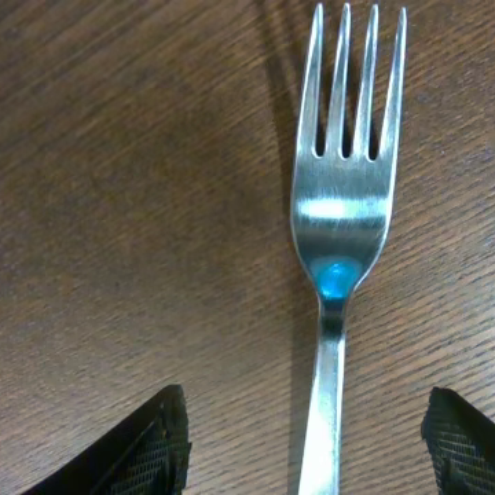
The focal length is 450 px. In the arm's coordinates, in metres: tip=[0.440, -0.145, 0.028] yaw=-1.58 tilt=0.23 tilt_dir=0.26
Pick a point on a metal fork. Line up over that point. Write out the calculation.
Metal fork: pixel (343, 206)
Going straight down, the gripper lands at: (312, 344)
Gap right in the image ~ 0.008 m
Gap up in the image ~ 0.039 m
Image right, in the arm's axes = (cos(yaw), sin(yaw)) = (cos(-1.58), sin(-1.58)) = (-0.009, -1.000)
Image up, in the arm's axes = (-sin(yaw), cos(yaw)) = (1.000, -0.009)
Move = gap right * image right + gap up * image up = 0.008 * (-0.009, -1.000) + 0.039 * (1.000, -0.009) = (0.039, -0.008) m
Target = tip + move = (0.440, -0.145) + (0.039, -0.008) = (0.479, -0.153) m
Length of the move = sqrt(0.039**2 + (-0.008)**2) = 0.040 m
Lined up before moving (within 0.02 m)? 0.040 >= 0.02, so no
